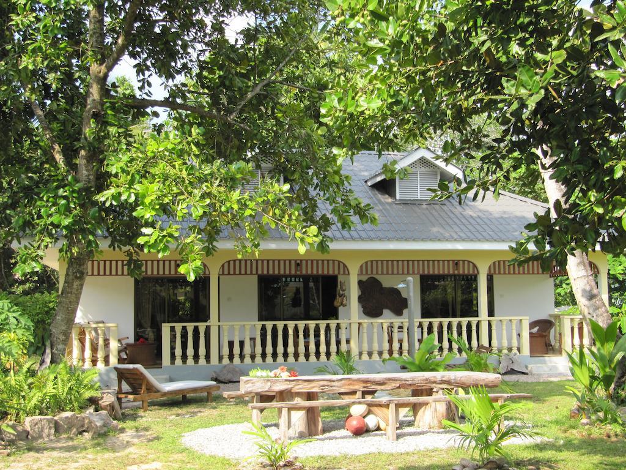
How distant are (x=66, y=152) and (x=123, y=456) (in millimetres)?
4774

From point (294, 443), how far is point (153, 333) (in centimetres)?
1012

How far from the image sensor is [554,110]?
4262 millimetres

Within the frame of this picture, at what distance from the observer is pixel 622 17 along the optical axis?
3.55 meters

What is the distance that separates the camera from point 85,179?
923 centimetres

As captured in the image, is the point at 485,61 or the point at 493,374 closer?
the point at 485,61

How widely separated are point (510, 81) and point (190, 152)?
208 inches

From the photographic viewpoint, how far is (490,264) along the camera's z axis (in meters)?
15.4

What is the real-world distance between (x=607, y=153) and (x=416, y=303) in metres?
13.5

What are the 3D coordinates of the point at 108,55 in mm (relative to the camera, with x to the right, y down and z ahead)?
(-3054, -2670, 9781)

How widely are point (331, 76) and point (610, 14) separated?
821 cm

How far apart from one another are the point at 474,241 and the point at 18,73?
382 inches

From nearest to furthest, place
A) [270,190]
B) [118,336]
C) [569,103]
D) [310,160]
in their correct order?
[569,103] → [270,190] → [310,160] → [118,336]

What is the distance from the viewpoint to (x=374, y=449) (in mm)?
7582

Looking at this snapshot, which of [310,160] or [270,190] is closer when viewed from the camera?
[270,190]

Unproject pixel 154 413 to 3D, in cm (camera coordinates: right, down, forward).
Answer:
(-252, 284, 1045)

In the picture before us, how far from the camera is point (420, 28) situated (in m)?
5.29

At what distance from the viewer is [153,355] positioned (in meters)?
14.5

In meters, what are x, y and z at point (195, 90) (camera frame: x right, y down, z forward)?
(-2.08, -2.56, 11.60)

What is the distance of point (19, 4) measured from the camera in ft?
28.0

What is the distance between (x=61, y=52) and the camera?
29.1 ft

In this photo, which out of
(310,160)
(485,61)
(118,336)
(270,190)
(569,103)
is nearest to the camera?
(569,103)

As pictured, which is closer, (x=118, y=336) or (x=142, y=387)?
(x=142, y=387)
